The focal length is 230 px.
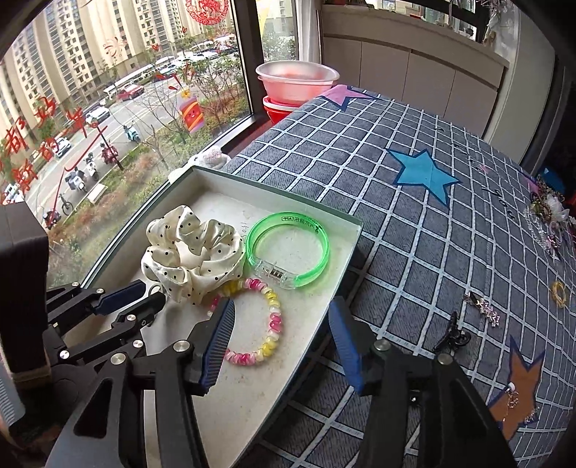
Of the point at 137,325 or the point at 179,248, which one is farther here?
the point at 179,248

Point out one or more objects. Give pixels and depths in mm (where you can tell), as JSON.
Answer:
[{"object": "silver clip", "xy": [485, 307]}, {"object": "scrunchie", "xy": [191, 252], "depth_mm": 187}, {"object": "tray", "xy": [345, 230], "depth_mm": 207}, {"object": "checked tablecloth", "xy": [433, 233], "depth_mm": 223}, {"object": "bangle", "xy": [288, 252]}, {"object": "bead bracelet", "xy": [257, 318]}]

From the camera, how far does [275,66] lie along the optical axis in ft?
3.195

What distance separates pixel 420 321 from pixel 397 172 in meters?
0.205

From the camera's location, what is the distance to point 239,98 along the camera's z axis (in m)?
1.059

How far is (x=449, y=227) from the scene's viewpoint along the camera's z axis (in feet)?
0.737

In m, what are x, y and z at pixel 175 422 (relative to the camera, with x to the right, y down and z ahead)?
(-0.029, 0.049, 0.038)

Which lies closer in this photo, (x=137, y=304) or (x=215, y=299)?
(x=137, y=304)

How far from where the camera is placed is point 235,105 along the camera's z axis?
3.483 feet

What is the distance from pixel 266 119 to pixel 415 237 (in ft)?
4.098

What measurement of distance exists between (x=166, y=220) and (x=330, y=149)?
0.821ft

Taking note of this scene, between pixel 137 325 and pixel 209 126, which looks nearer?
pixel 137 325

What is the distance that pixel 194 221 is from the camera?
18.7 centimetres

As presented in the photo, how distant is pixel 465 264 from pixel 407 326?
0.363ft

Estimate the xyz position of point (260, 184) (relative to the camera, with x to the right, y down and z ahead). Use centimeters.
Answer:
(-2.8, -5.1, 22.7)

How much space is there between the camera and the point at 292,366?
155 millimetres

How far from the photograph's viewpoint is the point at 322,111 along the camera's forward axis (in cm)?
39.8

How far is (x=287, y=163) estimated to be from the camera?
30.0 centimetres
